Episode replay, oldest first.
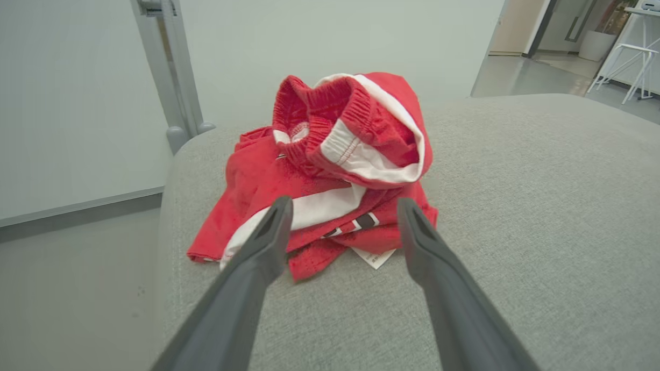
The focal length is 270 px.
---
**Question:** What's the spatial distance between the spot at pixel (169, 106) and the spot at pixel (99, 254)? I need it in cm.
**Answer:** ~38.3 cm.

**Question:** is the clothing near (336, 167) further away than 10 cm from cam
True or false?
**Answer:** True.

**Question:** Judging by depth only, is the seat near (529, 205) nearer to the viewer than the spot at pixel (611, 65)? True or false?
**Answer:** True.

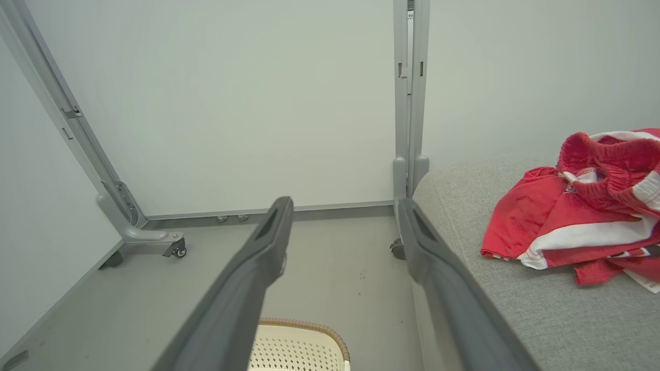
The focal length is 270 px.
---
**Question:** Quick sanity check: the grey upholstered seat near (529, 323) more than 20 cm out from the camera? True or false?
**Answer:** True.

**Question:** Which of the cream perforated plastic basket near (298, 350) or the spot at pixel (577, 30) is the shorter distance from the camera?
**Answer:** The cream perforated plastic basket near (298, 350).

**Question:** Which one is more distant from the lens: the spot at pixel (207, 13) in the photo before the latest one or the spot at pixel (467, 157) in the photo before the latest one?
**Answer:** The spot at pixel (207, 13) in the photo before the latest one.

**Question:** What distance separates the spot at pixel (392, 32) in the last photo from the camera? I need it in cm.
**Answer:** ~64.2 cm.

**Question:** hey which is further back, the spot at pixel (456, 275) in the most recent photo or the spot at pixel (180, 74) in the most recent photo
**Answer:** The spot at pixel (180, 74) in the most recent photo.

